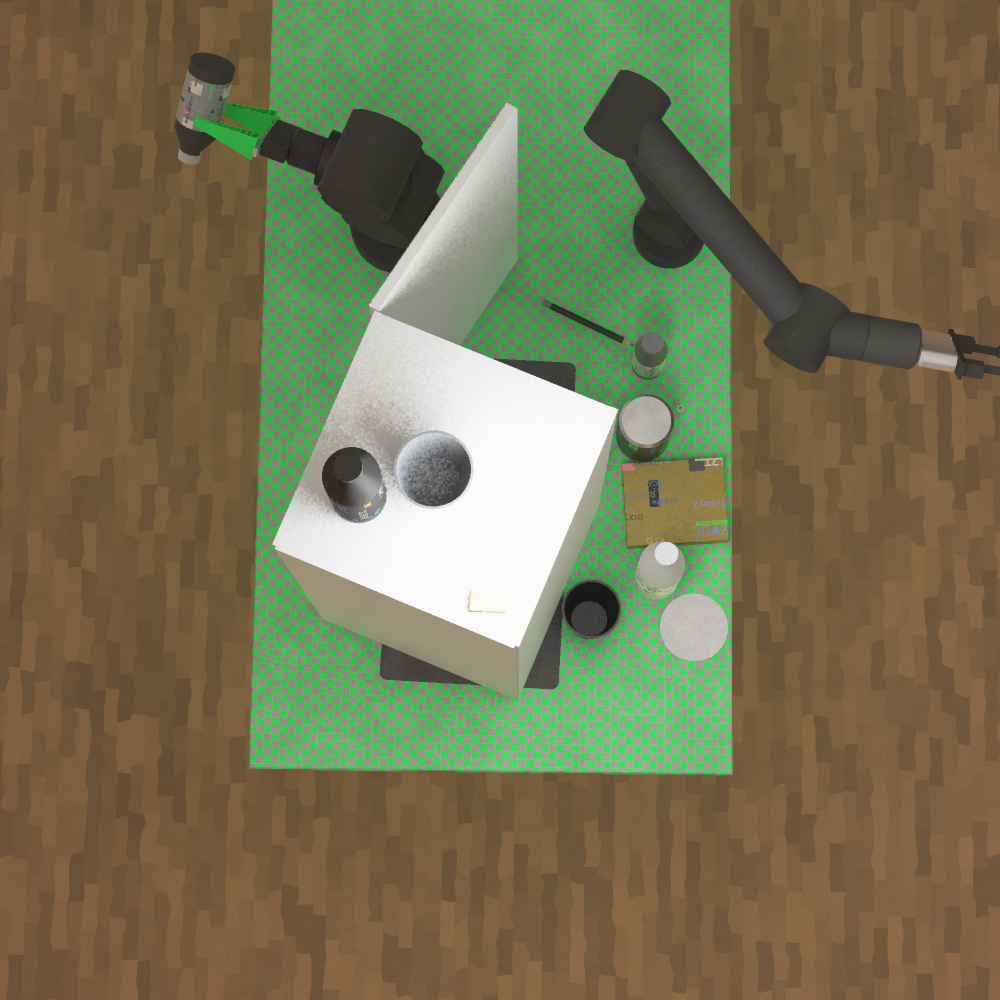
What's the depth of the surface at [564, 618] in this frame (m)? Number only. 3.17
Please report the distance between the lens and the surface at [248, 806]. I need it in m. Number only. 4.08
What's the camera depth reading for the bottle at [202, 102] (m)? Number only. 3.18
